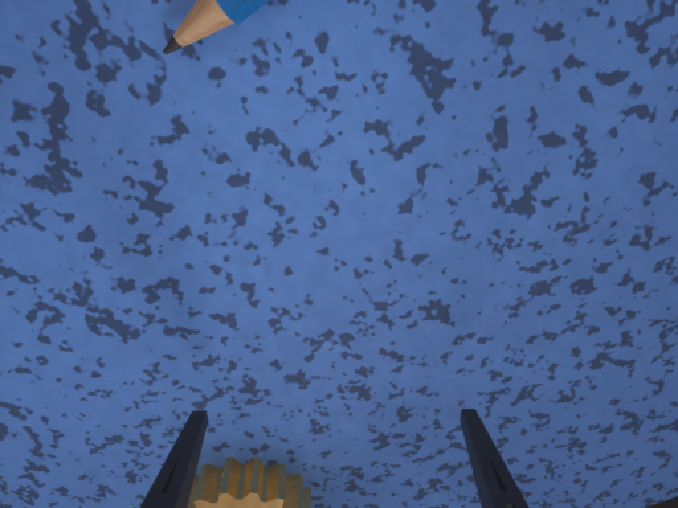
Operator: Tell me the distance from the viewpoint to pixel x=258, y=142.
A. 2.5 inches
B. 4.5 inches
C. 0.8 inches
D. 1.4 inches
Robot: B
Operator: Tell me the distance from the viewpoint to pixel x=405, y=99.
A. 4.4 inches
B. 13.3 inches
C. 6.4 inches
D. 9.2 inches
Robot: A
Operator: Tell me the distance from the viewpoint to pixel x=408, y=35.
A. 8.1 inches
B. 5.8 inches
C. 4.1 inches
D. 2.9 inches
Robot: C
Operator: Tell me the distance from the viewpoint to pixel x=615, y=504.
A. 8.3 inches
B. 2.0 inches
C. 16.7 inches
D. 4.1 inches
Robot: A
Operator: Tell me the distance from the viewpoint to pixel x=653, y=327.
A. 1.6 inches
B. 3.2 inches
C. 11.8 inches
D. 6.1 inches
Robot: D
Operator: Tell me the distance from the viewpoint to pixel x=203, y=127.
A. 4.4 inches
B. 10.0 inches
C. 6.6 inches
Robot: A
